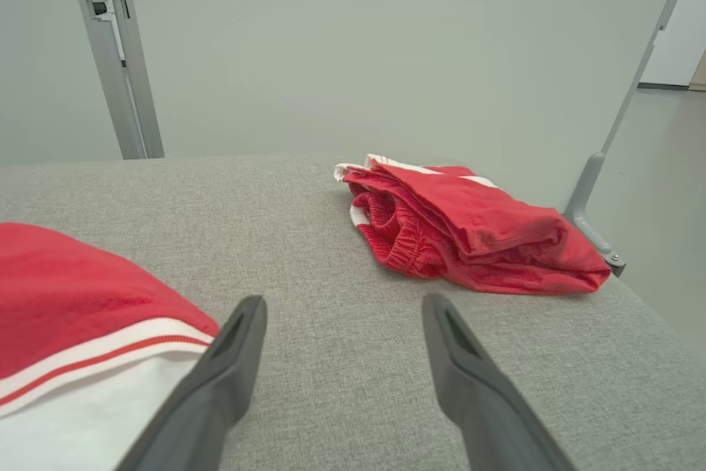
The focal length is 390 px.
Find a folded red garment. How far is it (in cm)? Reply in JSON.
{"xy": [473, 228], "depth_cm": 22.5}
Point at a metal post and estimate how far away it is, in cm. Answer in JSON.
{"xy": [119, 71], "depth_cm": 59.8}
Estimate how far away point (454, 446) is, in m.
0.182
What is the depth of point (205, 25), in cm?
59.0
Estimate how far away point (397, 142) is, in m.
0.780
